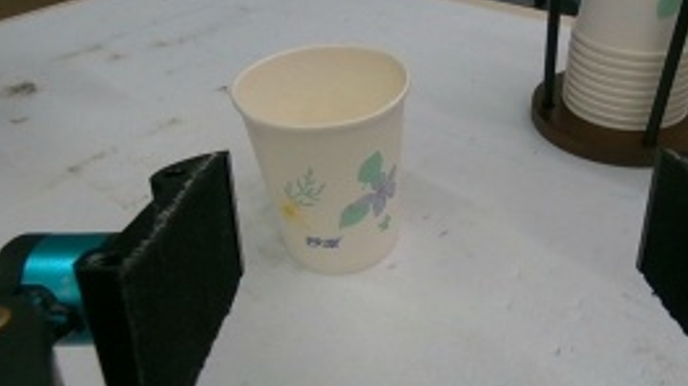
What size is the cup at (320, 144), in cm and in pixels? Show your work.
Physical size ~ 9.7 cm
Edge pixels: (320, 48), (320, 269)
Size in pixels = 269 - 48 = 221 px
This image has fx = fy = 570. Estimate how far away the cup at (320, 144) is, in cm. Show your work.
Distance from the camera = focal length * physical size / size in pixels = 570 * 9.7 / 221 = 25.0 cm
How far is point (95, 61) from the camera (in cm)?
46.1
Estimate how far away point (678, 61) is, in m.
0.275
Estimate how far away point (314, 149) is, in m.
0.204
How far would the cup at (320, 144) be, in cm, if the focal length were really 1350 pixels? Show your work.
Distance from the camera = focal length * physical size / size in pixels = 1350 * 9.7 / 221 = 59.3 cm
